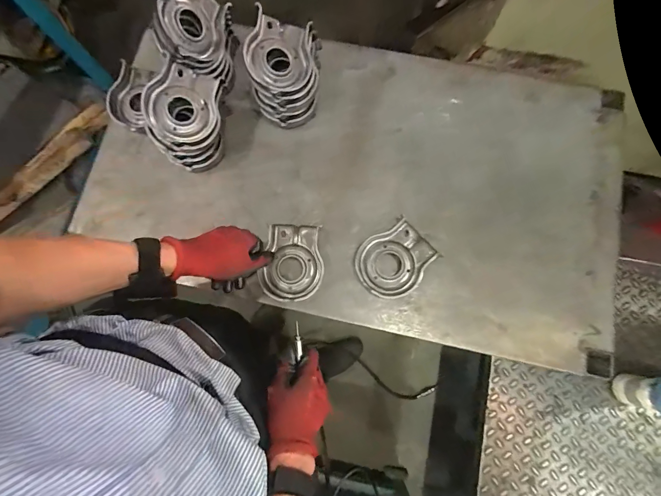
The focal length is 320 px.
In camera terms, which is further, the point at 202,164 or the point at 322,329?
the point at 322,329

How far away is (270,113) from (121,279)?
35.4cm

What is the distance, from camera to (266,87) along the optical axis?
0.509 metres

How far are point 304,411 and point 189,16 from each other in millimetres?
606

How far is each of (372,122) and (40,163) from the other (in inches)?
44.63

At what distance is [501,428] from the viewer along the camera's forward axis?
879 millimetres

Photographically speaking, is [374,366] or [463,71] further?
[374,366]

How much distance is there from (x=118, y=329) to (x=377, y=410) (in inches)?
42.26

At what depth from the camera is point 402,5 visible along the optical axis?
146.4 cm

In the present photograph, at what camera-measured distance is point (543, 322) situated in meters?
0.500

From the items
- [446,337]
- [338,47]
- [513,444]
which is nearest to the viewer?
[446,337]

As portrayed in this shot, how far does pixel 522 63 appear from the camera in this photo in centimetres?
64.4

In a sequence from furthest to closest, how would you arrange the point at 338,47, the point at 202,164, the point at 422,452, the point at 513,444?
the point at 422,452, the point at 513,444, the point at 338,47, the point at 202,164

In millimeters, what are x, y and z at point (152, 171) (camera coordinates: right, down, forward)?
(-319, -137, 579)

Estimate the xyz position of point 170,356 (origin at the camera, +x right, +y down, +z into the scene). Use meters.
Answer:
(-0.165, 0.112, 0.334)

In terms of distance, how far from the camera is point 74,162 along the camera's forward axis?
108.7cm

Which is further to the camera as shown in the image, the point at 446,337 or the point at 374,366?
the point at 374,366

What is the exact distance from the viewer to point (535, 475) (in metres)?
0.855

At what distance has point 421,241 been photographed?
1.723 feet

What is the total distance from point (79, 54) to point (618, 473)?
2.155 metres

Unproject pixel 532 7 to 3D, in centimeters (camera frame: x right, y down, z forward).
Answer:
(34.2, -40.6, 54.6)

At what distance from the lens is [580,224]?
52.6 centimetres

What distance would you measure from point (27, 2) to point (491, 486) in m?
1.908
